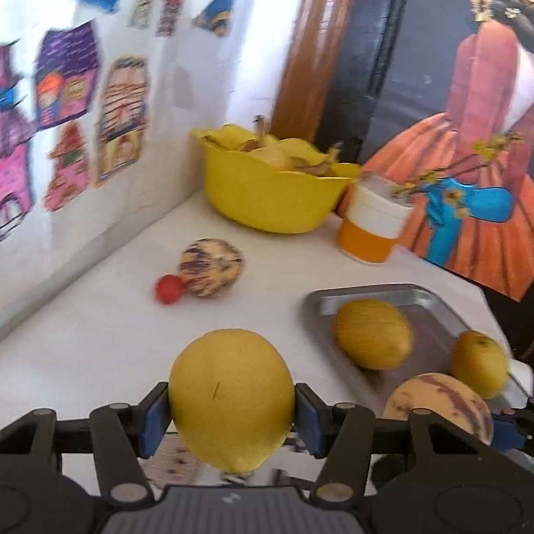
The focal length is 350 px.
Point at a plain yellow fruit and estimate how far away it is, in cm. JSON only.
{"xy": [231, 398], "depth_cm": 11.8}
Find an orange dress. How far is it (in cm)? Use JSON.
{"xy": [479, 177], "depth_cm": 61.4}
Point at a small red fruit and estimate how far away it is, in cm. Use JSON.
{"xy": [168, 289], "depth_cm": 27.3}
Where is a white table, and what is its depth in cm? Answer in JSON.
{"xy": [77, 337], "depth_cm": 22.4}
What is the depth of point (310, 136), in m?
0.498
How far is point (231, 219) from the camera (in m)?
0.438
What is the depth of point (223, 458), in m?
0.123
